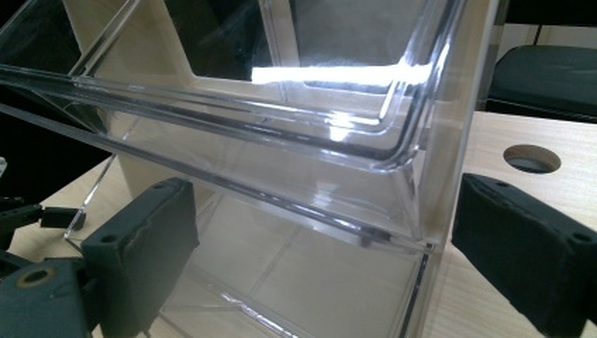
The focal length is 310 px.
1. For this image, determine the depth of the point at (461, 276). Answer in a sentence.
Seen from the camera, the point at (461, 276) lies at a depth of 9.5 in.
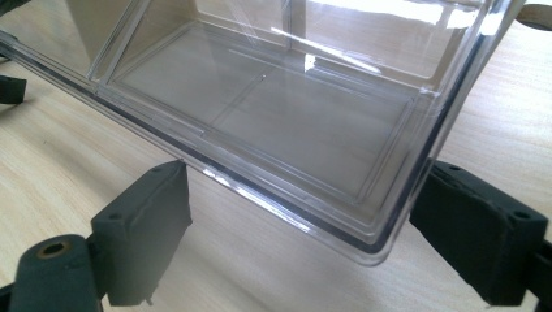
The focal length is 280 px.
2. For this image, determine the depth of the point at (266, 96). Answer in a sentence.
Seen from the camera, the point at (266, 96) lies at a depth of 8.9 in.
